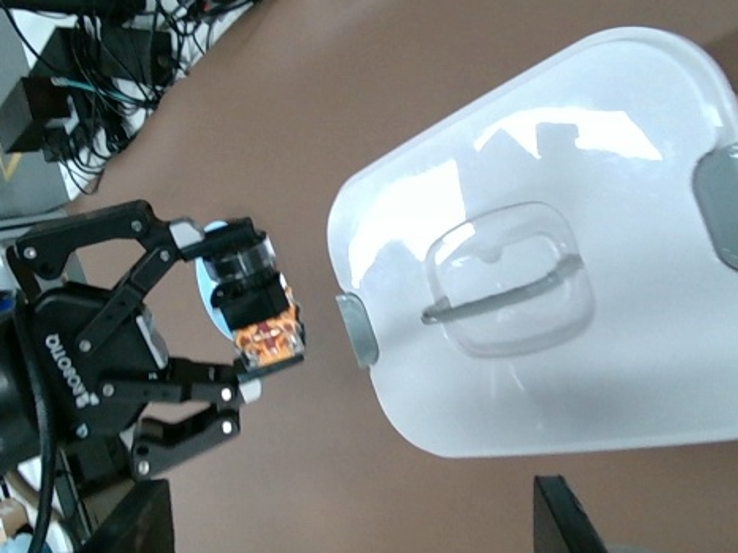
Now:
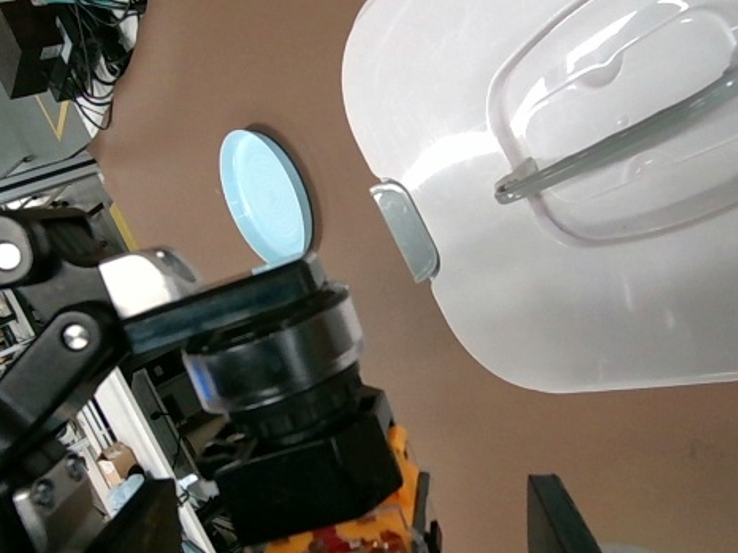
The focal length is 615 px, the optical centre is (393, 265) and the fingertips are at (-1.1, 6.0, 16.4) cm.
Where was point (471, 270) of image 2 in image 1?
[400, 363]
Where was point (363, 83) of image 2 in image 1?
[345, 228]
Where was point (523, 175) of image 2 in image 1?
[440, 307]
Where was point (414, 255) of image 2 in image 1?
[360, 348]
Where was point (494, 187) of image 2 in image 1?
[422, 312]
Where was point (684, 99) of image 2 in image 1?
[532, 281]
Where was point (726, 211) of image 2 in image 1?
[550, 347]
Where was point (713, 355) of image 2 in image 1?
[546, 434]
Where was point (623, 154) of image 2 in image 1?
[498, 305]
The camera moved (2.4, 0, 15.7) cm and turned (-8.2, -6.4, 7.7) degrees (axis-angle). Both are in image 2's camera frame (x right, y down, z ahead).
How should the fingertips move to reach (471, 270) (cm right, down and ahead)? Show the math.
In image 1: (400, 363)
Lens distortion: small
Corrected for the turn = (400, 363) rotated by (8.2, 6.4, -7.7) degrees = (476, 268)
Parallax in x = 476 − 471 = 5 px, too small to triangulate
Depth by eye ≈ 33.9 cm
Right of the camera = (x − centre x) × depth ÷ focal length = (471 − 393) × 33.9 ÷ 615 = 4.3 cm
Down from the camera = (y − centre y) × depth ÷ focal length = (270 − 265) × 33.9 ÷ 615 = 0.3 cm
Offset = (right, down, depth) − fingertips = (4.3, 0.3, 33.9) − (-1.1, 6.0, 16.4) = (5.4, -5.7, 17.5) cm
Would the fingertips close on that exact spot? no
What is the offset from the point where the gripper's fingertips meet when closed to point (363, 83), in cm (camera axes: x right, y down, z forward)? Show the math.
In image 1: (345, 228)
Lens distortion: small
Corrected for the turn = (345, 228) rotated by (8.2, 6.4, -7.7) degrees = (403, 141)
Parallax in y = 141 − 83 = 58 px
Pixels from centre = 141 − 265 = -124 px
Depth = (focal length × move down − pixels from centre × move ahead) ÷ parallax = (615 × 0 − (-124) × 15.7) ÷ 58 = (0 − (-1946.8)) ÷ 58 = 1946.8 ÷ 58 = 33.6 cm
Right of the camera = (x − centre x) × depth ÷ focal length = (363 − 393) × 33.6 ÷ 615 = -1.6 cm
Down from the camera = (y − centre y) × depth ÷ focal length = (83 − 265) × 33.6 ÷ 615 = -9.9 cm
Offset = (right, down, depth) − fingertips = (-1.6, -9.9, 33.6) − (-1.1, 6.0, 16.4) = (-0.5, -15.9, 17.2) cm
Would the fingertips close on that exact spot? no
